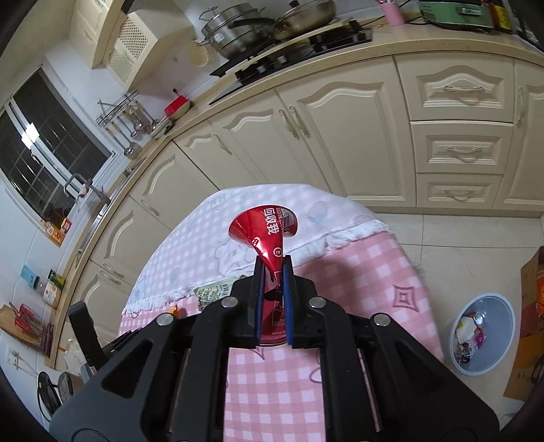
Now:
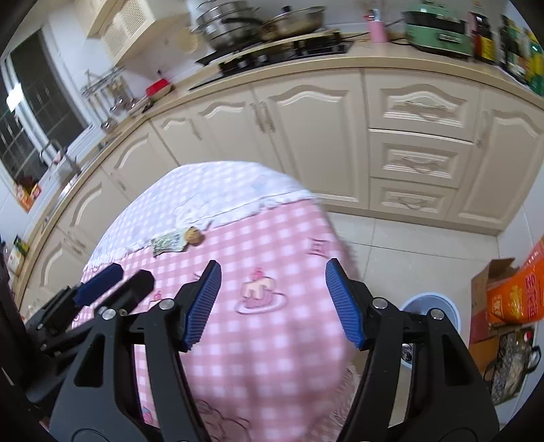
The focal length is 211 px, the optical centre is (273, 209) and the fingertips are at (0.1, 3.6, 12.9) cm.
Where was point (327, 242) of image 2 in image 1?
[413, 290]
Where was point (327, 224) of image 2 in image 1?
[409, 264]
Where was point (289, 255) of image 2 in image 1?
[371, 311]
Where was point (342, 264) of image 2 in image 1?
[431, 315]
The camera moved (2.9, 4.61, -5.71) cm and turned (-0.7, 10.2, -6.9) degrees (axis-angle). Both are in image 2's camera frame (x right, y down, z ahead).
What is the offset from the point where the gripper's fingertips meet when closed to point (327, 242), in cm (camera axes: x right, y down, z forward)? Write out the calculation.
In image 1: (413, 290)
Lens distortion: too large to triangulate
Depth ≈ 22.4 cm
Right of the camera ≈ 5.9 cm
Down from the camera ≈ 3.7 cm
From the fingertips = (right, down, depth) - fingertips = (5.9, 3.7, 22.4) - (0.1, 3.6, 12.9) = (5.8, 0.1, 9.5) cm
Between the fingers? no
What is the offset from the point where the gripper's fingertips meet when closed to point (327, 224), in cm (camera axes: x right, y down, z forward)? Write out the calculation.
In image 1: (409, 264)
Lens distortion: too large to triangulate
Depth ≈ 24.7 cm
Right of the camera ≈ 6.5 cm
Down from the camera ≈ 1.9 cm
From the fingertips = (right, down, depth) - fingertips = (6.5, 1.9, 24.7) - (0.1, 3.6, 12.9) = (6.4, -1.7, 11.8) cm
Between the fingers? no
